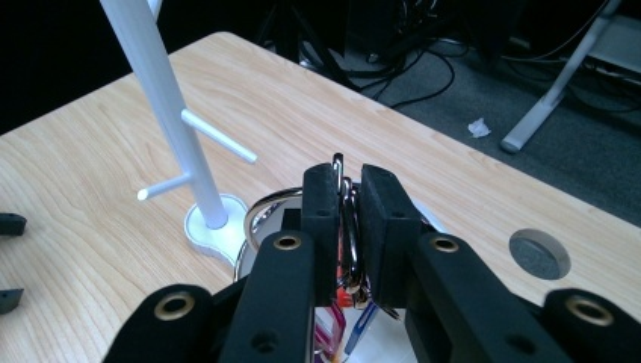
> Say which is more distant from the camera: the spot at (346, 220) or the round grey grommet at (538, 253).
the round grey grommet
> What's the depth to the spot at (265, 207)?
173 millimetres
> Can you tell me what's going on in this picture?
A black two-fingered gripper holds something made of shiny metal over a light wood table, next to a white stand with pegs, with cables and a dark carpet in the background.
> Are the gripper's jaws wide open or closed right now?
The jaws are nearly closed, with shiny metal between them.
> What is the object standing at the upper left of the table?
It is a white stand with a round base and short pegs sticking out, like a mug tree.
